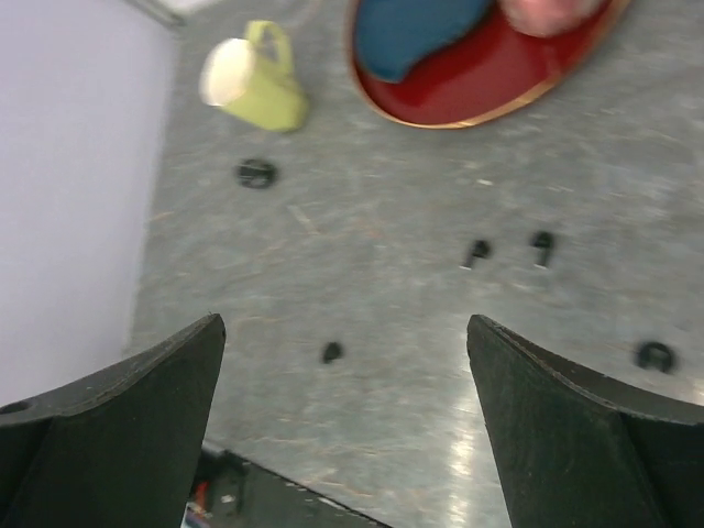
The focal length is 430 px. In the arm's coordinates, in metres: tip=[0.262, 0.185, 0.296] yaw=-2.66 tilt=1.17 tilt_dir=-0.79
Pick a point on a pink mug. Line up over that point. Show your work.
Pink mug: at (531, 17)
Where the gripper would land: (531, 342)
Error right in the picture ~ 0.037 m
Error up in the picture ~ 0.280 m
Picture right, in the arm's axes = (cos(yaw), sin(yaw)) = (cos(-2.66), sin(-2.66)) = (-0.886, -0.463)
Picture up, in the arm's axes = (-sin(yaw), cos(yaw)) = (0.463, -0.886)
Move = error right * picture right + error up * picture up = 0.037 * (-0.886, -0.463) + 0.280 * (0.463, -0.886) = (0.097, -0.265) m
Goal = tip + move = (0.262, 0.185) + (0.097, -0.265) = (0.359, -0.080) m
Distance to move = sqrt(0.097**2 + (-0.265)**2) = 0.282 m
Lined up to begin with (within 0.02 m)? 0.282 >= 0.02, so no
